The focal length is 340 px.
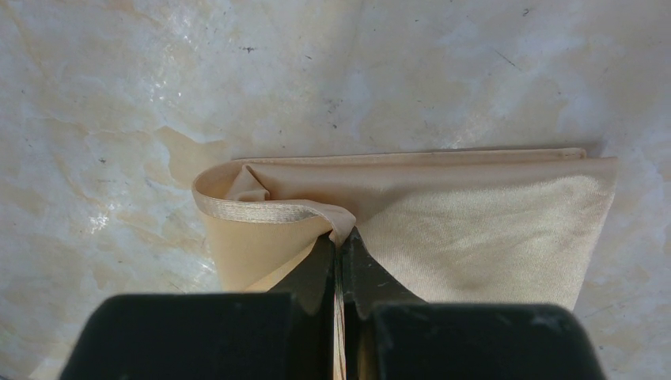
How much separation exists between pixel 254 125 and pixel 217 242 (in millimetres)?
62

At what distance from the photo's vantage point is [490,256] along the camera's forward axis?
166mm

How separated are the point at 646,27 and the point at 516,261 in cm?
10.6

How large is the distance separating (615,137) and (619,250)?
0.197 ft

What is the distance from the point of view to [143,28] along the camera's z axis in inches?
5.13

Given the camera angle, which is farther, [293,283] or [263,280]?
[263,280]

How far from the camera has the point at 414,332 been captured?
0.031 meters

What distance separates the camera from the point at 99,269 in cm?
19.0

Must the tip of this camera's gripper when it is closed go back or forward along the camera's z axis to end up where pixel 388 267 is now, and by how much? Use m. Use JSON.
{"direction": "forward", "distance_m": 0.024}

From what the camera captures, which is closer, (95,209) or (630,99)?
(630,99)

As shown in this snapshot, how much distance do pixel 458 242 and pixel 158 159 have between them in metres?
0.145

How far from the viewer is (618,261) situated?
0.164m

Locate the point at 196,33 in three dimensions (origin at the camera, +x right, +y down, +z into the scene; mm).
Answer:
(-55, -60, 130)

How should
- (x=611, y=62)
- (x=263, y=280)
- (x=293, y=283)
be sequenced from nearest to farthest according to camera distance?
(x=293, y=283) → (x=611, y=62) → (x=263, y=280)

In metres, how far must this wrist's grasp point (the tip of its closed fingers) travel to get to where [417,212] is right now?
0.036

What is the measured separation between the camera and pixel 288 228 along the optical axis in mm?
146

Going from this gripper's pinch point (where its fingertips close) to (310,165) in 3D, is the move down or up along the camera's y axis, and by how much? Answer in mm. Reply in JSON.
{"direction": "up", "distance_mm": 30}

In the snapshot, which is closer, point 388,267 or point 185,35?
point 185,35

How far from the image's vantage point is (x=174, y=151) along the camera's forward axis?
153mm

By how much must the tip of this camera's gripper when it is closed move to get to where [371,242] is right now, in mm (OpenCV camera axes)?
(15, 6, 17)

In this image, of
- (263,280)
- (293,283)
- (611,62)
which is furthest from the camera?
(263,280)

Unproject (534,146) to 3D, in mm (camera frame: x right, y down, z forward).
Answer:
(80, -18, 141)

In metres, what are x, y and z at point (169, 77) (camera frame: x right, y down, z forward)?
(-0.070, -0.046, 0.138)

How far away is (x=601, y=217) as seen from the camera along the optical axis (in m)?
0.151

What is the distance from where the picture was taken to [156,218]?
17.1 cm

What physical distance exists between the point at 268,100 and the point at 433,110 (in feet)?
0.220

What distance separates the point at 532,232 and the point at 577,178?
31 millimetres
